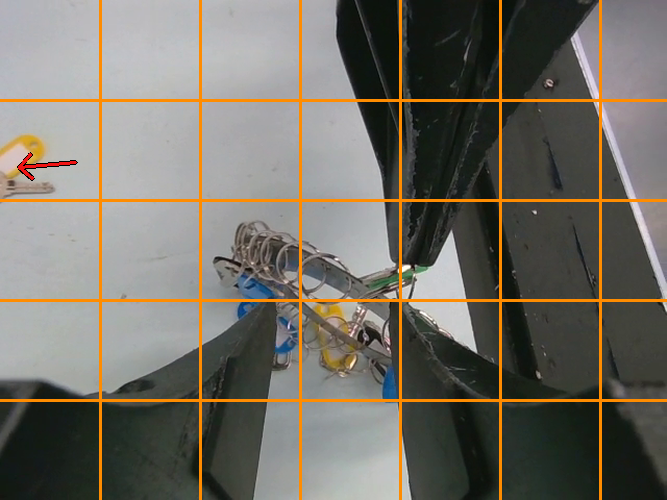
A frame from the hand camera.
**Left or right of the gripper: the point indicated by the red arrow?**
left

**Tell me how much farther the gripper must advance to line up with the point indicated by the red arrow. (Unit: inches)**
6.4 in

